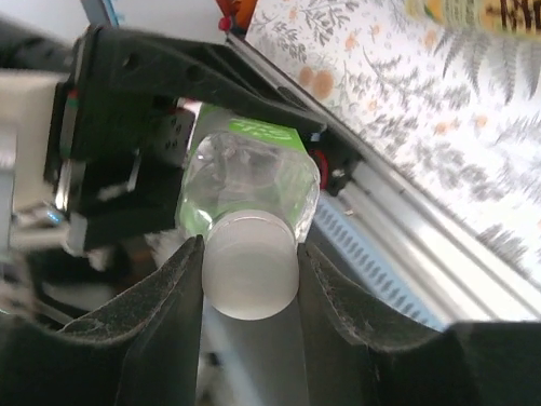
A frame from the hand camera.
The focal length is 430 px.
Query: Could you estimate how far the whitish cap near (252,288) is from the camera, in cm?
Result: Approximately 14.0 cm.
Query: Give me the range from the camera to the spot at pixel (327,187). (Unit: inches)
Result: Somewhere near 21.9 in.
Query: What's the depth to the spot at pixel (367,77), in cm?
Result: Around 51.2 cm.
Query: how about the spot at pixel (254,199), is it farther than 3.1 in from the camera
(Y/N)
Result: Y
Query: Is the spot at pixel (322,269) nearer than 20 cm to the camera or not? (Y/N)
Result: Y
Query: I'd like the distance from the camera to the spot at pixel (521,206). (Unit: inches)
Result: It's about 14.7 in away.
